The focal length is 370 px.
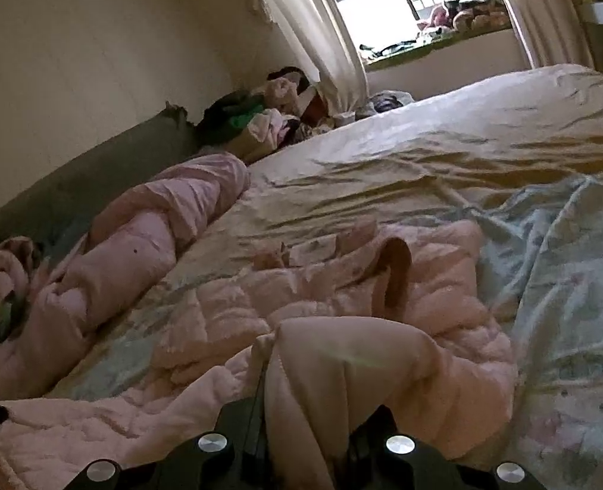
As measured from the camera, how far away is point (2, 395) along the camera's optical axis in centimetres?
68.7

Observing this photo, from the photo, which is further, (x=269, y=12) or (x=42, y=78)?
(x=269, y=12)

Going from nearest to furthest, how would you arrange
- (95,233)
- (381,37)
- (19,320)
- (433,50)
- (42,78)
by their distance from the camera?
(19,320) < (95,233) < (42,78) < (433,50) < (381,37)

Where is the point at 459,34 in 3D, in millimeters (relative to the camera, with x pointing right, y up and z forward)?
(1132, 1567, 2168)

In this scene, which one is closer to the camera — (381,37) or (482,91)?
(482,91)

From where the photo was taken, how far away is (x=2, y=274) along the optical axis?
83.5cm

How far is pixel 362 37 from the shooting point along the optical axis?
114.55 inches

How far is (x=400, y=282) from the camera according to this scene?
396 millimetres

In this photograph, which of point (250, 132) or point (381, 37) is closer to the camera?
point (250, 132)

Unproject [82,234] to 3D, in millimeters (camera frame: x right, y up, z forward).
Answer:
(-804, 58, 1173)

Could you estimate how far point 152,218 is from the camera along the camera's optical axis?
113.4 cm

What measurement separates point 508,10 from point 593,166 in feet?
7.371

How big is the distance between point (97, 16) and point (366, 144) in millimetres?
2281

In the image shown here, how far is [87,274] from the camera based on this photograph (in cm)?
93.3

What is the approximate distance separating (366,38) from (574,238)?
3.142m

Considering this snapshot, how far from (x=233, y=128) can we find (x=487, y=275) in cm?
192.4

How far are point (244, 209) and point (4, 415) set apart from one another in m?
1.061

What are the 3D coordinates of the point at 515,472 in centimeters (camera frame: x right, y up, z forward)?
(4.7, -4.8, 5.8)

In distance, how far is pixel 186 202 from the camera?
1220 millimetres

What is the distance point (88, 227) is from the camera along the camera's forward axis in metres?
1.225

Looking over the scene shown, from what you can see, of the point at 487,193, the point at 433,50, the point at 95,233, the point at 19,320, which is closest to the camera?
the point at 487,193

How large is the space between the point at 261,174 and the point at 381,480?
5.588ft

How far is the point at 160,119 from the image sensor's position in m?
2.157
